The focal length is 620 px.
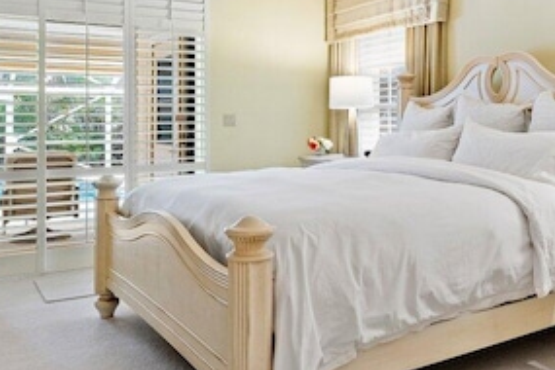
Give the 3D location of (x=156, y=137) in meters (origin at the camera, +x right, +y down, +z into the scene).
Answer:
(-1.03, -0.43, 5.58)

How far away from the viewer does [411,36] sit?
5.05 m

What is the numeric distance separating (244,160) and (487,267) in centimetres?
365

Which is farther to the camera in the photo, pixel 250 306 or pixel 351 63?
pixel 351 63

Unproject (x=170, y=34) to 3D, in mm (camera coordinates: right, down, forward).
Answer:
(-926, -1344, 5546)

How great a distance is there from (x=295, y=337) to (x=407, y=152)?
7.22 ft

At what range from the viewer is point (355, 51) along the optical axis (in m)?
5.96

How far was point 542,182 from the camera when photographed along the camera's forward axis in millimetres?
3084

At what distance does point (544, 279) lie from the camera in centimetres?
270

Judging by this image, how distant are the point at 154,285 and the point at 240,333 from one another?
1.06 meters

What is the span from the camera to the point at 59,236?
5269 mm

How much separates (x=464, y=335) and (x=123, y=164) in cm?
359

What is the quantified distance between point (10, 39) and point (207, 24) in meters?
1.60

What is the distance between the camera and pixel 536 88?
12.6 feet

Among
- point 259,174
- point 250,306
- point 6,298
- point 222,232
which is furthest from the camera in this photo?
point 6,298

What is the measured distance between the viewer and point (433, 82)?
191 inches

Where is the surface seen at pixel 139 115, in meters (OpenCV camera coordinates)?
(-1.16, -0.61, 5.49)

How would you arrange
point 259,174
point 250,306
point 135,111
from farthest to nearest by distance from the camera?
1. point 135,111
2. point 259,174
3. point 250,306

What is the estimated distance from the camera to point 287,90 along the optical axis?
6140 millimetres

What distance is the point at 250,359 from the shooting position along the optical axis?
2.14 metres

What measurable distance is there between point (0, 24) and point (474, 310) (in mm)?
4126

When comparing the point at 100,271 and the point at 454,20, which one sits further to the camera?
the point at 454,20
